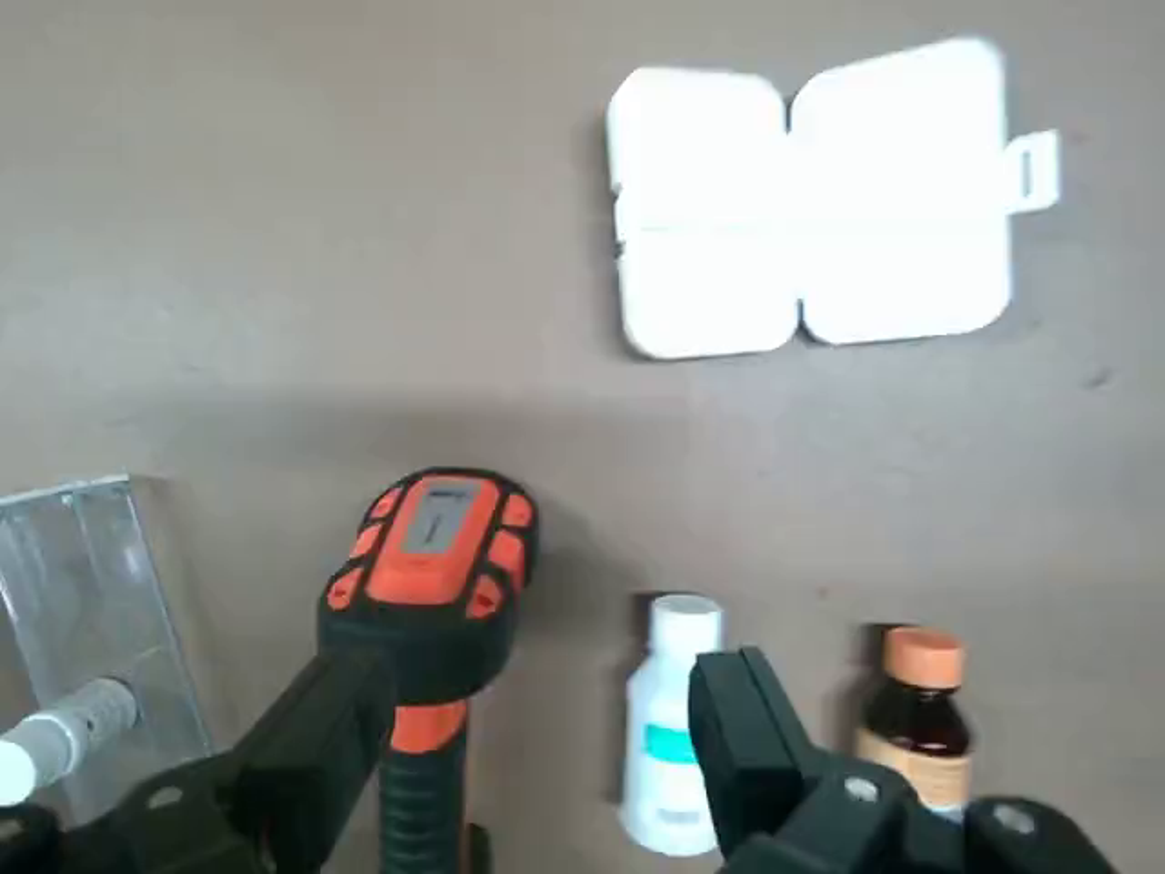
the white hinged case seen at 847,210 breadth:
108 mm
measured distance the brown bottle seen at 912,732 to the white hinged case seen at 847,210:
212 mm
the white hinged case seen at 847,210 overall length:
163 mm
